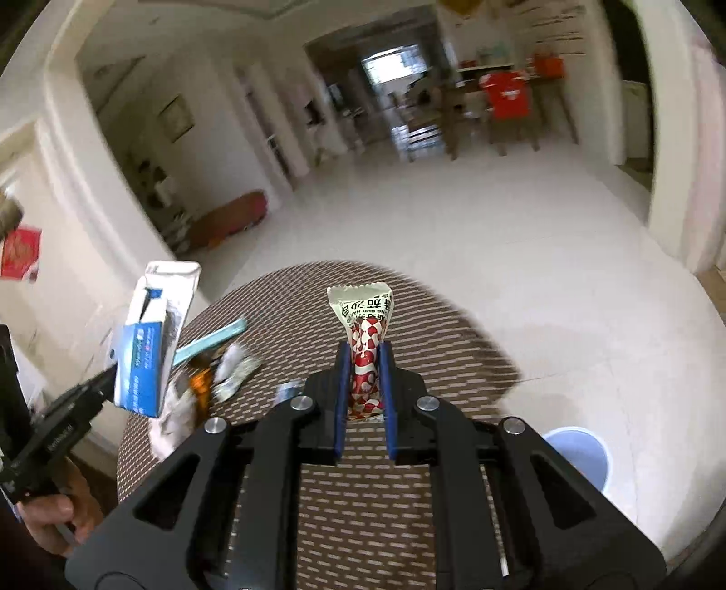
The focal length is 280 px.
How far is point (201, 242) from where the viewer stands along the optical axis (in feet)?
10.71

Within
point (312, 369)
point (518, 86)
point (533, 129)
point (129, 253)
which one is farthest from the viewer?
point (533, 129)

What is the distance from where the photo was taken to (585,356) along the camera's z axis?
2.580 feet

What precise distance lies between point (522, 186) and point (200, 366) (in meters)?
2.19

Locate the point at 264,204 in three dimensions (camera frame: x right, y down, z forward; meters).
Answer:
(-1.213, -0.930, 3.205)

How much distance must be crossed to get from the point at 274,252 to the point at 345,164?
6.657 ft

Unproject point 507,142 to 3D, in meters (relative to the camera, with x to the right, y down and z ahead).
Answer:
(1.575, -1.512, 2.522)

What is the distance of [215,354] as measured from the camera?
1.233ft

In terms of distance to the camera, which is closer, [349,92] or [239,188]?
[239,188]

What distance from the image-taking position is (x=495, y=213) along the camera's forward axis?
1649mm

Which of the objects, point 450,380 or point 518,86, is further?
point 518,86

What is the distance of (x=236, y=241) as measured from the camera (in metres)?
3.05

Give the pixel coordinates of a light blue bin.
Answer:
(575, 454)

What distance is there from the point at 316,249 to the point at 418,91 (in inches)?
150.17

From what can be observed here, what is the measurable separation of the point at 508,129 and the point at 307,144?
120.24 inches

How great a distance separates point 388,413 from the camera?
7.7 cm

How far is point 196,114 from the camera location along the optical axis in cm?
250.9

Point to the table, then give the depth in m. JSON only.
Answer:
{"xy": [435, 335], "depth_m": 0.290}

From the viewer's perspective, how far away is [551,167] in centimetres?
186.0
